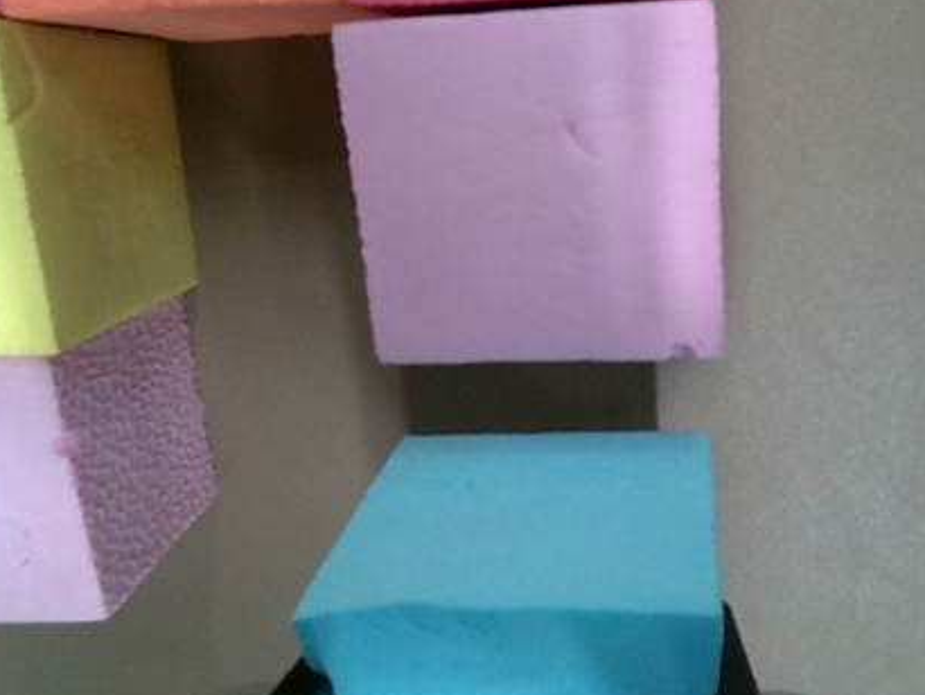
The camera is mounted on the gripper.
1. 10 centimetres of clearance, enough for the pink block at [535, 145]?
Yes.
